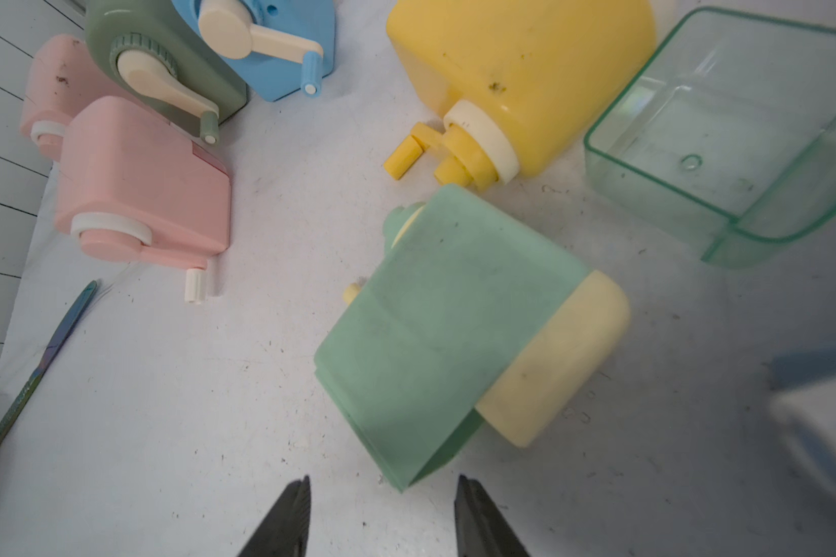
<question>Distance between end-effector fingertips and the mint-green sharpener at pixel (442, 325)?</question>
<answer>0.048 meters</answer>
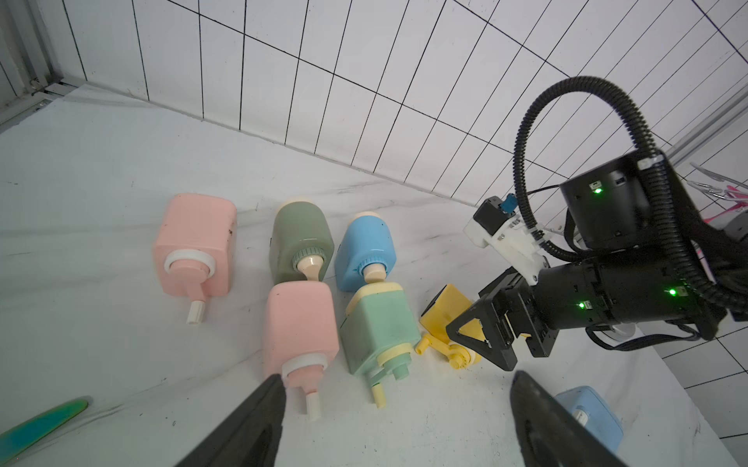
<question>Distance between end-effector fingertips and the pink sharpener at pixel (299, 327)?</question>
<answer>0.137 meters</answer>
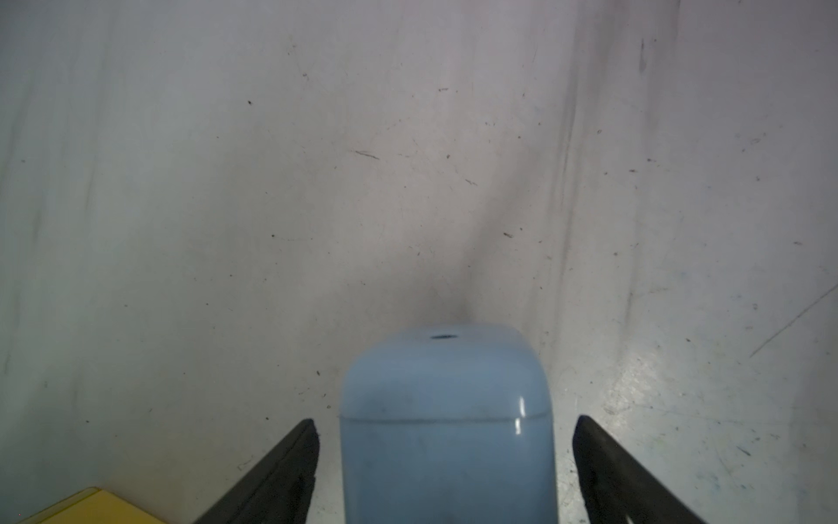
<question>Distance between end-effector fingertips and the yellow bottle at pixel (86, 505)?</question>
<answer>0.190 meters</answer>
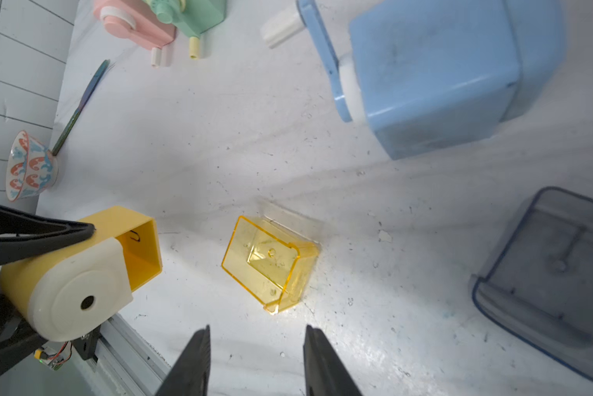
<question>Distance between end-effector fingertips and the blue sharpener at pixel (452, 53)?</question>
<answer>0.121 meters</answer>
